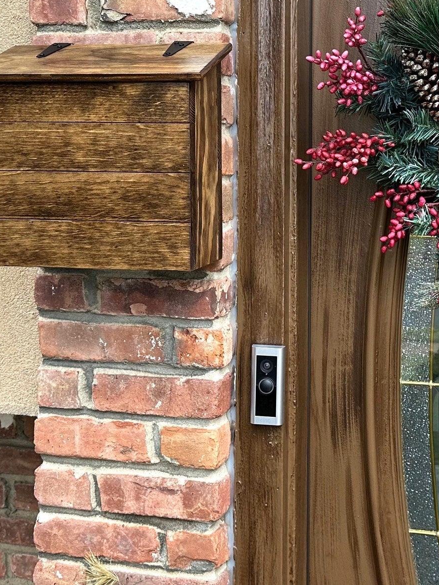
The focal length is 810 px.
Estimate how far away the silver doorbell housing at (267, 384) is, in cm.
134.9
